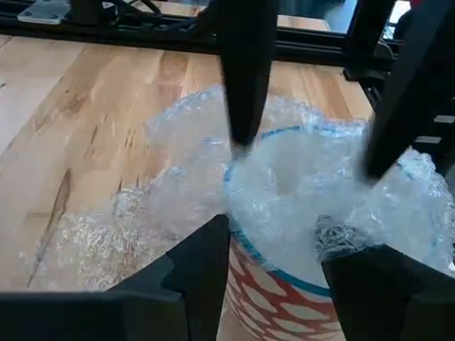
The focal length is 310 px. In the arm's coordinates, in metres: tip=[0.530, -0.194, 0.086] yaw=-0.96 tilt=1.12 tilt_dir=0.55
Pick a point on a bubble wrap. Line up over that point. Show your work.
Bubble wrap: pixel (108, 241)
Going straight down, the gripper lands at: (251, 309)
Error right in the image ~ -0.087 m
Error up in the image ~ 0.038 m
Image right, in the arm's axes = (cos(yaw), sin(yaw)) = (cos(-0.96), sin(-0.96)) = (0.574, -0.819)
Image up, in the arm's axes = (-sin(yaw), cos(yaw)) = (0.819, 0.574)
Move = error right * image right + error up * image up = -0.087 * (0.574, -0.819) + 0.038 * (0.819, 0.574) = (-0.019, 0.093) m
New position = tip + move = (0.530, -0.194) + (-0.019, 0.093) = (0.511, -0.101) m
Distance to move = sqrt((-0.019)**2 + 0.093**2) = 0.095 m
Lined up before the move (within 0.02 m)? 0.095 >= 0.02, so no
